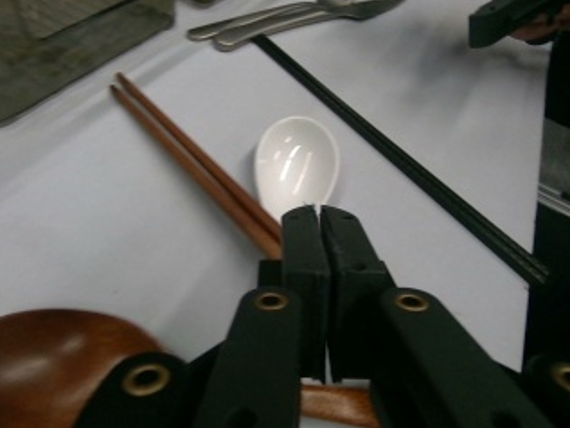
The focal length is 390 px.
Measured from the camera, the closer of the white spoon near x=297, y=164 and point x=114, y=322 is point x=114, y=322.
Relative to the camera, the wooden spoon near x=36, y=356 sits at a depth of 0.124 m.
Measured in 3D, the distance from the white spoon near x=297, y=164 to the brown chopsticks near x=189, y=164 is 0.053 m.
